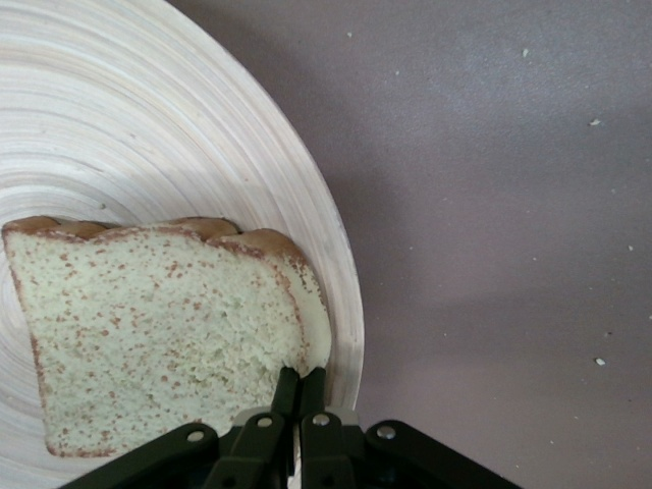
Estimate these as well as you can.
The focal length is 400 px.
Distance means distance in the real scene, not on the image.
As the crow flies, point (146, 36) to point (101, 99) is 4 cm.
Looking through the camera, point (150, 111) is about 16 cm away.
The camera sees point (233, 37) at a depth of 17 cm.
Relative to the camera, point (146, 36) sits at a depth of 14 cm.
